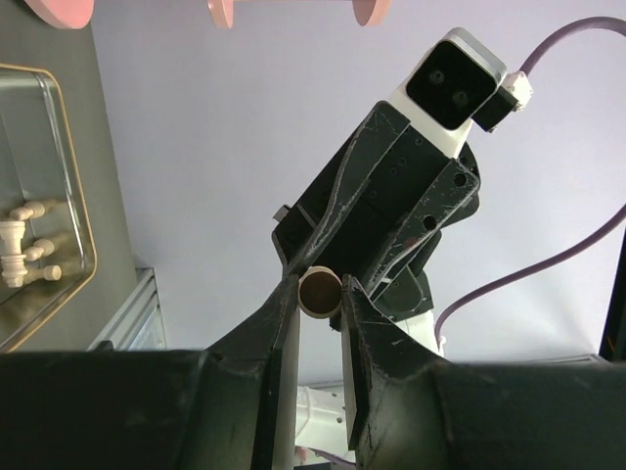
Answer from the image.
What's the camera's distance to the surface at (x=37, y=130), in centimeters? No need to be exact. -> 33cm
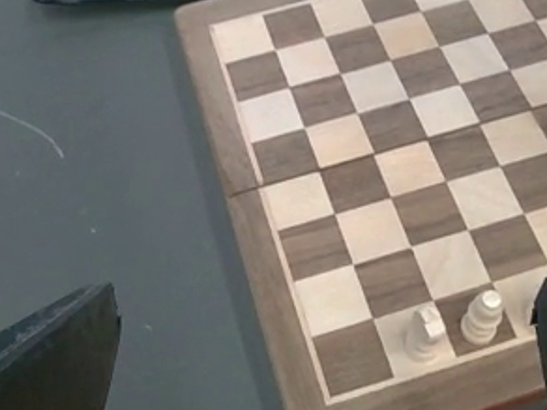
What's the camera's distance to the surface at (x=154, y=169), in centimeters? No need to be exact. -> 43cm
